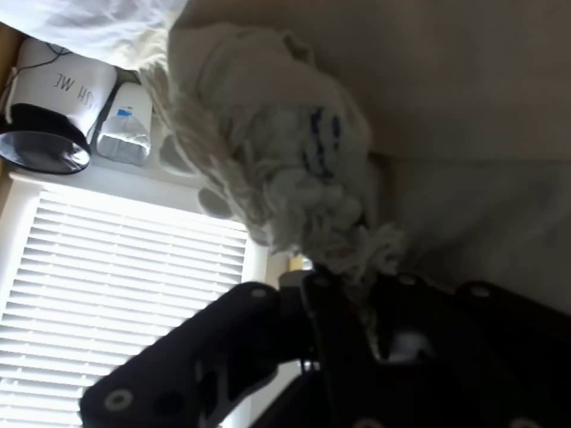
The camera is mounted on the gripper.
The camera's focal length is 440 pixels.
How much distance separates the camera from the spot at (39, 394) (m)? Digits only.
1.62
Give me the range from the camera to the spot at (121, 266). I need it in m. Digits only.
1.89
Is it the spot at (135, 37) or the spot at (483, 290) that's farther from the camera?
spot at (135, 37)
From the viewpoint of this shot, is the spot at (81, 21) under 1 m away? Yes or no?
Yes
